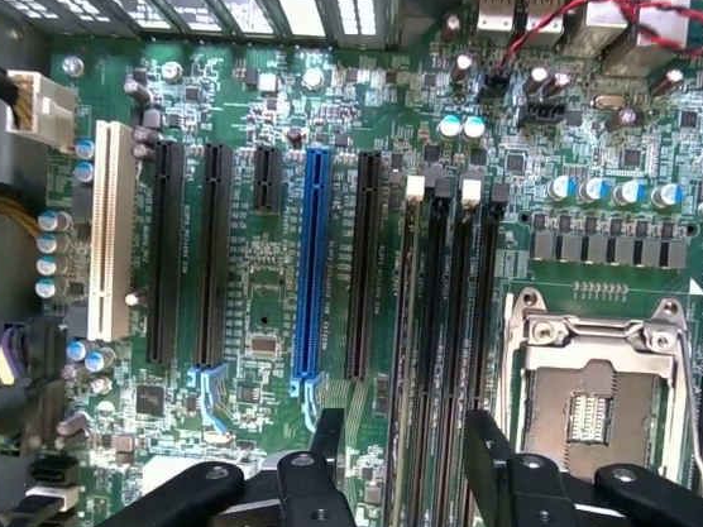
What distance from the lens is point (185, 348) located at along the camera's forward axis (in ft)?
0.688

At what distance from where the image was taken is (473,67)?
19.9 cm

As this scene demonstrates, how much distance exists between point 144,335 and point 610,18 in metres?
0.214

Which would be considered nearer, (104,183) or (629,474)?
(629,474)

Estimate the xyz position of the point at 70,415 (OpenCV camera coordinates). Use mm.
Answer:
(-121, 65, 213)

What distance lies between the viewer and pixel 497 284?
0.655 ft

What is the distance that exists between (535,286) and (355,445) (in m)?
0.099

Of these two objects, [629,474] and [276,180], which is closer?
[629,474]

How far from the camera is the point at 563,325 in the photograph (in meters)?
0.195

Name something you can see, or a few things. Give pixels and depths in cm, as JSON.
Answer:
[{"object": "ram", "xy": [421, 354], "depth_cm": 20.0}, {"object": "CPU socket", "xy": [589, 391], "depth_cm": 19.5}]

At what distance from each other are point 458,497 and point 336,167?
5.69 inches

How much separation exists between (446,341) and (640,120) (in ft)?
0.383

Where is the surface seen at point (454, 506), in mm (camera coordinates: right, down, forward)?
(43, 100, 200)

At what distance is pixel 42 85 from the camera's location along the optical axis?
190mm

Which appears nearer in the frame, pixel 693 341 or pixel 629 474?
pixel 629 474

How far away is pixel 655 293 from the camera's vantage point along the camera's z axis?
0.195 metres

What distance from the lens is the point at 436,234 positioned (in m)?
0.198

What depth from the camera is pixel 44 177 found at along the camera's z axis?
21.2 centimetres
